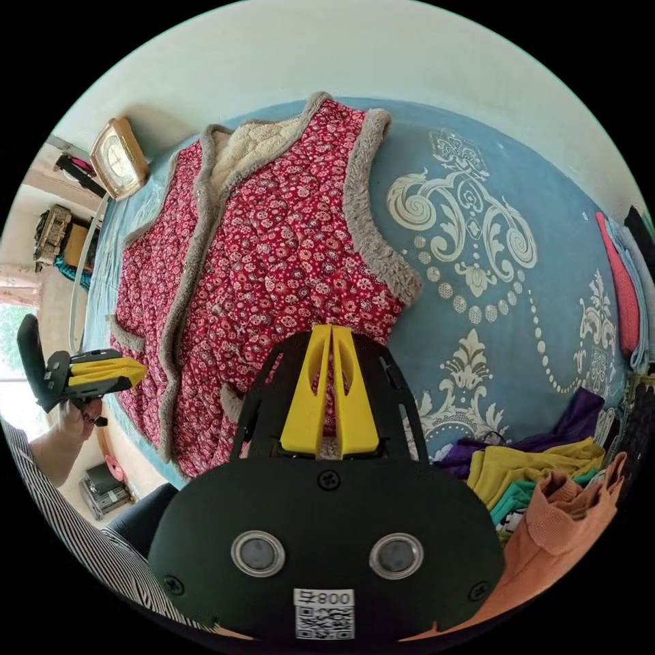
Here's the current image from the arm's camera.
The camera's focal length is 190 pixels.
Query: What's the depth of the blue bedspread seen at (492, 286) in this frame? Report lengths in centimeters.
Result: approx. 17.4cm
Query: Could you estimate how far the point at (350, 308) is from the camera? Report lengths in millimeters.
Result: approx. 172mm
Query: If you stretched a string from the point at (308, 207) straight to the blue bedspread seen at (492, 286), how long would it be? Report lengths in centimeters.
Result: approx. 23.3cm
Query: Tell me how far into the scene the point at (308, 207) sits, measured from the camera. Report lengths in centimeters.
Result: approx. 18.7cm
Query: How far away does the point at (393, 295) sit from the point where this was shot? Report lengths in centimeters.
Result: approx. 16.1cm
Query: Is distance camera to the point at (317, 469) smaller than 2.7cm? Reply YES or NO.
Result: NO
